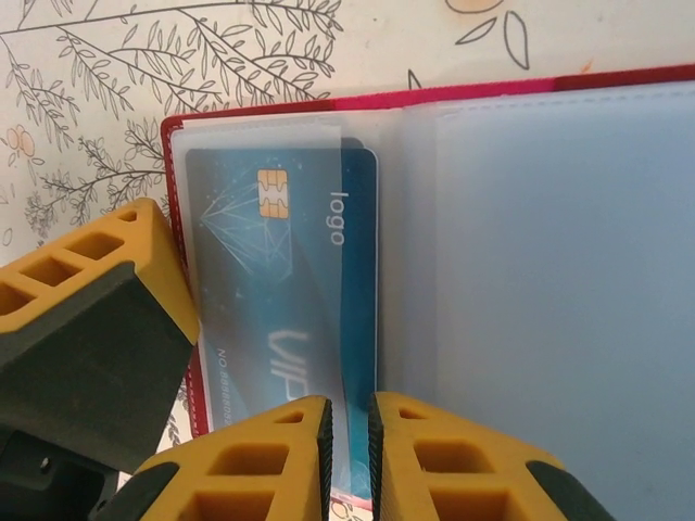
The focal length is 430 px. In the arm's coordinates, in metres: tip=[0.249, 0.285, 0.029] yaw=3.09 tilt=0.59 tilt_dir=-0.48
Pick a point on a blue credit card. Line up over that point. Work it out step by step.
Blue credit card: pixel (283, 219)
Where the gripper would land: (370, 397)
Offset right in the image ≈ -0.022 m
Offset up in the image ≈ 0.041 m
Image right, in the arm's axes = (cos(yaw), sin(yaw)) = (cos(3.09), sin(3.09)) = (-0.999, 0.052)
Image up, in the arm's axes = (-sin(yaw), cos(yaw)) = (-0.052, -0.999)
Move = offset right × image right + offset up × image up = -0.022 × (-0.999, 0.052) + 0.041 × (-0.052, -0.999) = (0.020, -0.042) m
Target = tip + move = (0.249, 0.285) + (0.020, -0.042) = (0.269, 0.243) m
Distance to move = √(0.020² + (-0.042)²) = 0.047 m
Lined up before moving (within 0.02 m)? 0.047 ≥ 0.02, so no
